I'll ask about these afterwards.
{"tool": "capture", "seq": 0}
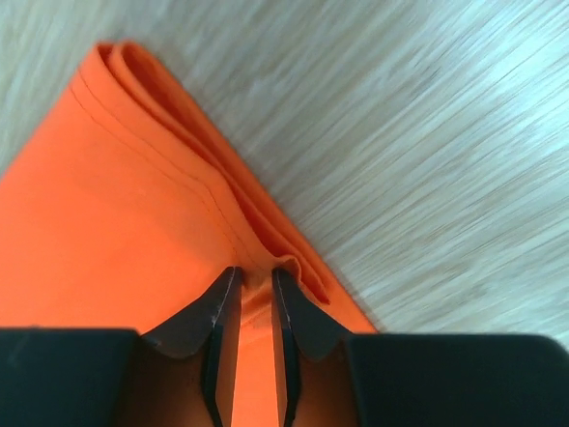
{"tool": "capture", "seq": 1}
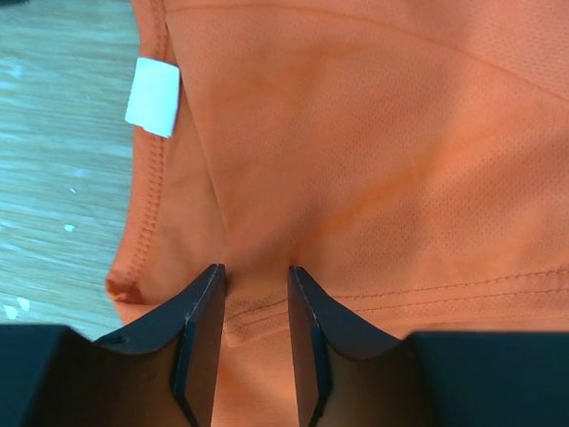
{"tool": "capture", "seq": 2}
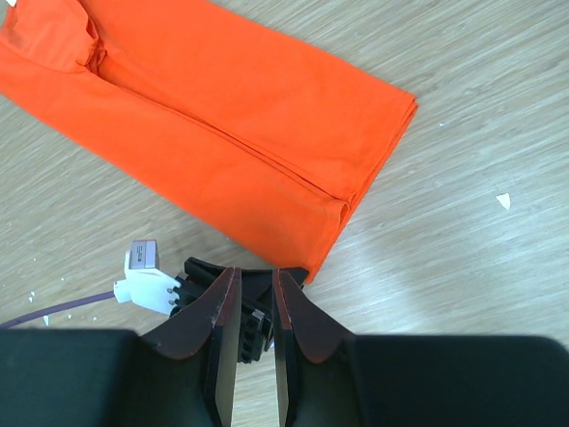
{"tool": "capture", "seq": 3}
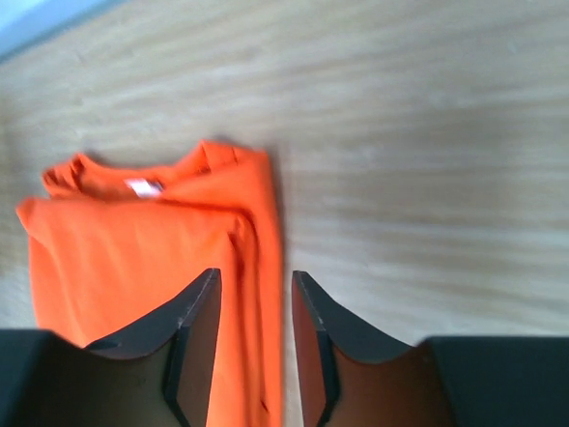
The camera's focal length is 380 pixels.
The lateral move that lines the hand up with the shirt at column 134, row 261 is 77 millimeters to the left.
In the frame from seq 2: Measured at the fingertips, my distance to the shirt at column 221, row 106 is 322 millimeters.
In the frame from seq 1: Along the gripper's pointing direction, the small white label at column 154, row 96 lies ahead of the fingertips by 51 millimeters.
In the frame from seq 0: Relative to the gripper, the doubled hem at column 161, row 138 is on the left.
